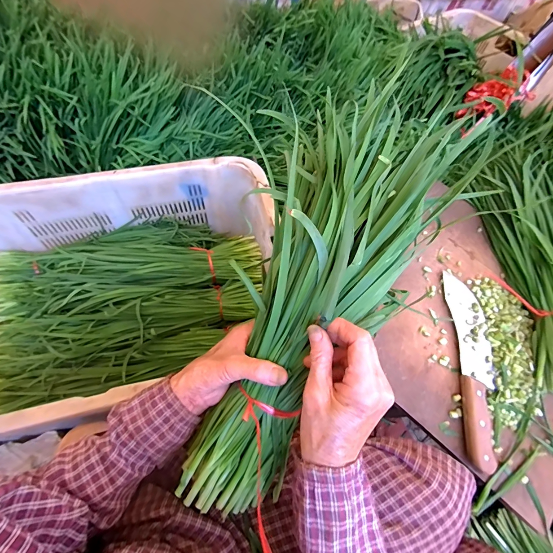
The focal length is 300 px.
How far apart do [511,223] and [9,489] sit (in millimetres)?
741

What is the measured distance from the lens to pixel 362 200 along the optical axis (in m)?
0.30

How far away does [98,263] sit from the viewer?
2.057 ft

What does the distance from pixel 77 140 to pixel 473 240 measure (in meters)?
0.91

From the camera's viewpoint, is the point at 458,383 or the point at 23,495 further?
the point at 458,383

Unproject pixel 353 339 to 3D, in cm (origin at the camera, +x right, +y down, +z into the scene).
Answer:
(6.4, 5.2, 24.9)

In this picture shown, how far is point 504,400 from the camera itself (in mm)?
439

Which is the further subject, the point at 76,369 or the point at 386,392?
the point at 76,369

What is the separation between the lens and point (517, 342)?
469 millimetres

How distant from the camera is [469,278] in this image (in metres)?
0.53

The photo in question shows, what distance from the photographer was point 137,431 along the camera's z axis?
304mm

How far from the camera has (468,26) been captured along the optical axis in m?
1.11

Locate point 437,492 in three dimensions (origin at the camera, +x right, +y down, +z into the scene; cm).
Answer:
(17.9, 23.9, 33.2)

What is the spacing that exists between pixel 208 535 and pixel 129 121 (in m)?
0.78

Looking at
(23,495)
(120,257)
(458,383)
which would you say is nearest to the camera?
(23,495)

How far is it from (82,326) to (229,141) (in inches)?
21.33

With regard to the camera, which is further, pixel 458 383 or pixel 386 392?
pixel 458 383

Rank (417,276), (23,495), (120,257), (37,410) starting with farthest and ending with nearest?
(120,257) > (417,276) > (37,410) > (23,495)

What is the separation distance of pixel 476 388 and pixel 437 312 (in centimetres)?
12.3

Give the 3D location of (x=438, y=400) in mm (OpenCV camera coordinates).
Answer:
(240, 183, 443)

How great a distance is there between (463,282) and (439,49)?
19.42 inches

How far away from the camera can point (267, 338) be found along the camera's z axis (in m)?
0.30

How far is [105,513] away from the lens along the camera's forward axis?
306 millimetres
